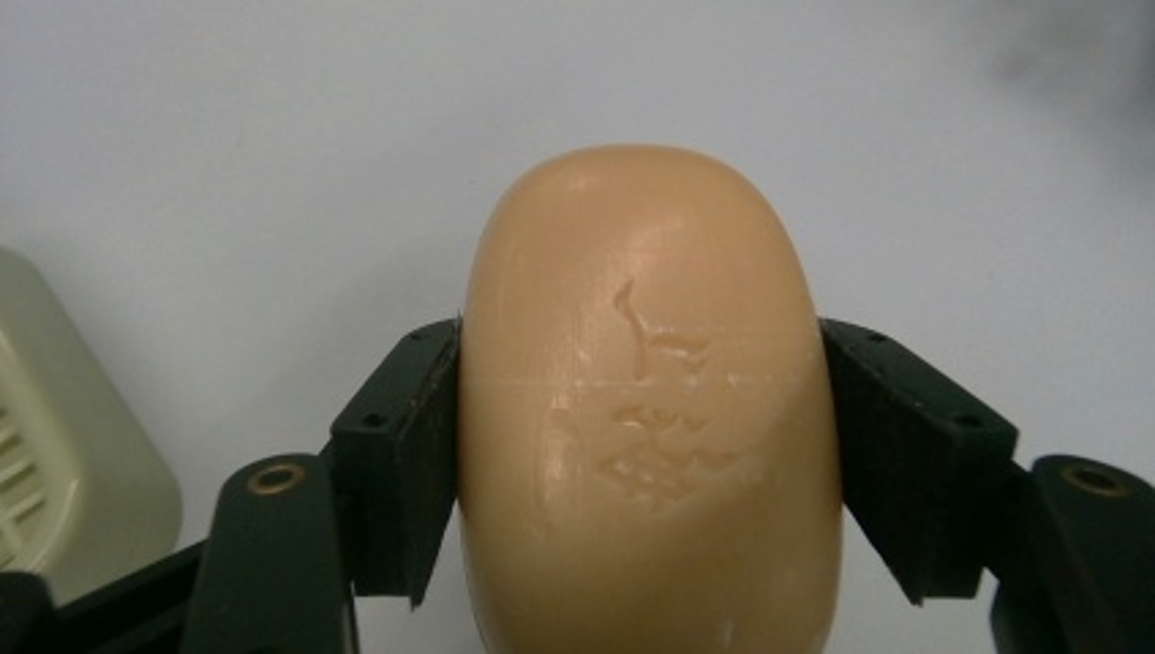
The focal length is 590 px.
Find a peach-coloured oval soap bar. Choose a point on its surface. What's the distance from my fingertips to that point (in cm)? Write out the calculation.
Where the fingertips would meet: pixel (628, 366), depth ≈ 11.4 cm
Peach-coloured oval soap bar: pixel (652, 494), depth ≈ 7.3 cm
Ahead = object depth - fingertip depth = 7.3 - 11.4 = -4.1 cm
Right of the fingertips ≈ 0.0 cm
Down from the fingertips ≈ 1.3 cm
Distance = √(ahead² + right² + down²) = √((-4.1)² + 0.0² + 1.3²) = 4.3 cm
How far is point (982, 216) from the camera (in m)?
0.199
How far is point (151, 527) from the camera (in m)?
0.139
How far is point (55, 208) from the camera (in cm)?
18.6
